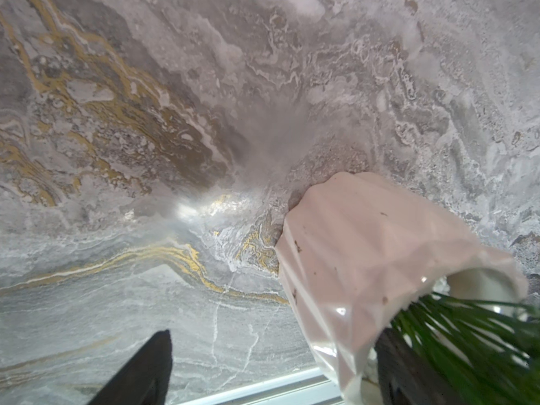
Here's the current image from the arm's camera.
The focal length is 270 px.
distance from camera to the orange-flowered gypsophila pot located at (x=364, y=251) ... 10.5 centimeters.
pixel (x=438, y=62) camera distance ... 14.9 centimeters.
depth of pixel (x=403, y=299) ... 8.8 centimeters.
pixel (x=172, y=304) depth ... 15.9 centimeters.
